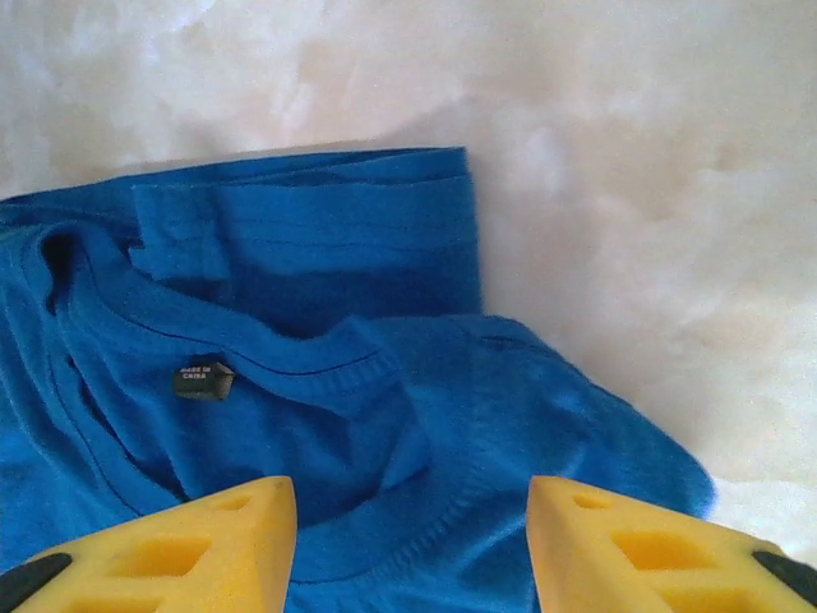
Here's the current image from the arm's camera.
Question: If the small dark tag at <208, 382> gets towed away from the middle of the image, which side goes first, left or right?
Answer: Left.

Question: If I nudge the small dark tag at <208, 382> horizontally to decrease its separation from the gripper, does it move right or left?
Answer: Right.

